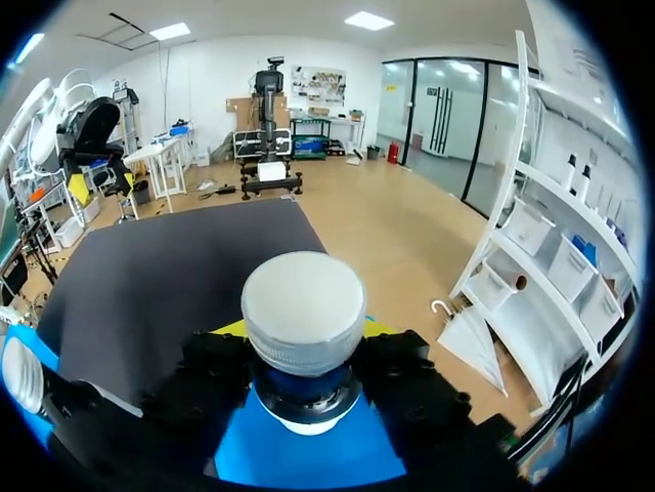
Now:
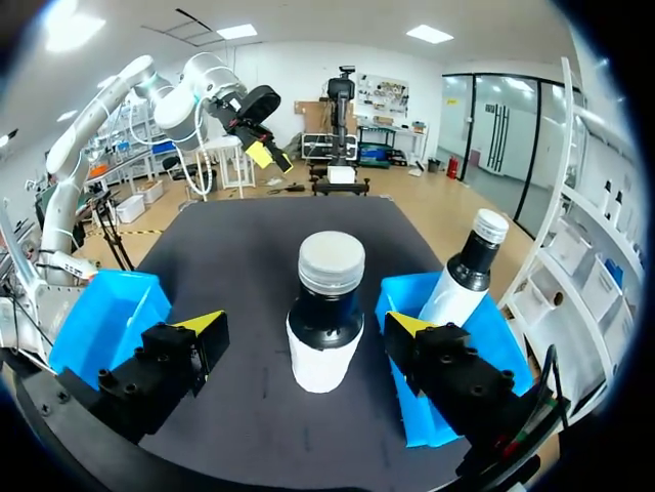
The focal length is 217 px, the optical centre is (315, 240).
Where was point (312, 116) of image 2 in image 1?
[244, 113]
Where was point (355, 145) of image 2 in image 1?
[289, 138]
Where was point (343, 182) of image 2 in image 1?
[273, 179]
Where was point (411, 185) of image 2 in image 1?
[350, 174]
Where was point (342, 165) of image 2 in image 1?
[272, 161]
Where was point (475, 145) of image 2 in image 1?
[416, 128]
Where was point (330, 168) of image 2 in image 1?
[259, 165]
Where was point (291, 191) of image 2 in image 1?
[221, 193]
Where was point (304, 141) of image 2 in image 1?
[235, 140]
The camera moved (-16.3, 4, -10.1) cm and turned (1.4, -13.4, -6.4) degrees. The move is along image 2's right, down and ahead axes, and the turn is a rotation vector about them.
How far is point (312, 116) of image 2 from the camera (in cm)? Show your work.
In image 1: (244, 113)
Lens distortion: too large to triangulate
Depth by eye: about 347.8 cm
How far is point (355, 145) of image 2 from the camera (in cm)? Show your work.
In image 1: (289, 138)
Lens distortion: too large to triangulate
Depth by eye: about 337.8 cm
